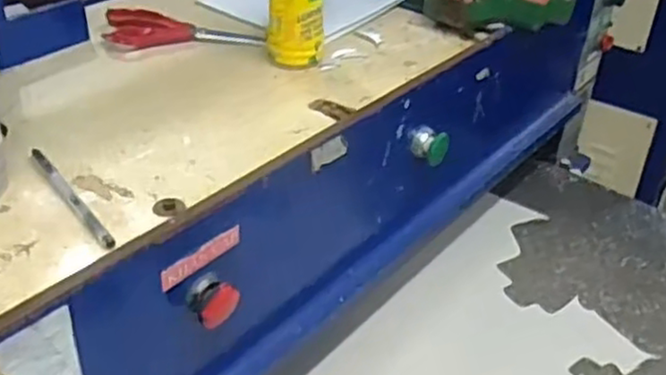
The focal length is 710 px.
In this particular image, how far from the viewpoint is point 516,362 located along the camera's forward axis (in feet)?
2.783

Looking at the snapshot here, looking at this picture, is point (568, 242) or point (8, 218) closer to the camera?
point (8, 218)

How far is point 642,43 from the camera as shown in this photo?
171.9 centimetres

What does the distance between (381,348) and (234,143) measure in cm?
33.8

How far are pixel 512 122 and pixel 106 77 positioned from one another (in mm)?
558

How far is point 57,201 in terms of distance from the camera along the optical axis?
550 millimetres

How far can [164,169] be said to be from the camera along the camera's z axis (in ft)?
1.956

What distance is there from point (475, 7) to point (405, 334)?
398mm

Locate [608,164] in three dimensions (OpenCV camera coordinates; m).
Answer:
(0.716, -0.061, 1.855)

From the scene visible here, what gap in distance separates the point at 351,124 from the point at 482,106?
28.4cm

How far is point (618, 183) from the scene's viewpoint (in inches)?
73.66

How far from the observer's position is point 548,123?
112.7 cm

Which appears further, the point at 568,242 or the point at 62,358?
the point at 568,242

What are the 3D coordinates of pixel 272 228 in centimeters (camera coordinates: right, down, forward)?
(-5.2, 3.6, 62.0)

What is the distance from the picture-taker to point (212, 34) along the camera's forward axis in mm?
815

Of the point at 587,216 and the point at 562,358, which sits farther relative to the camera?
the point at 587,216

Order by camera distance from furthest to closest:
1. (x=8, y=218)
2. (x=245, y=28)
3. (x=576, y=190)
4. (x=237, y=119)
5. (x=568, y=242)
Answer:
(x=576, y=190)
(x=568, y=242)
(x=245, y=28)
(x=237, y=119)
(x=8, y=218)

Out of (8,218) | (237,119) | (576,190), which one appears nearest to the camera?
(8,218)

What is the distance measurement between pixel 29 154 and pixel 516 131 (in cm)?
67.3

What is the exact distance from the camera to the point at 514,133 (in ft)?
3.317

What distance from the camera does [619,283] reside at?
990mm

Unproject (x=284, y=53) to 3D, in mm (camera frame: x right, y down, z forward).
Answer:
(-52, -143, 759)

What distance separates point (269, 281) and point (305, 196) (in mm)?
84
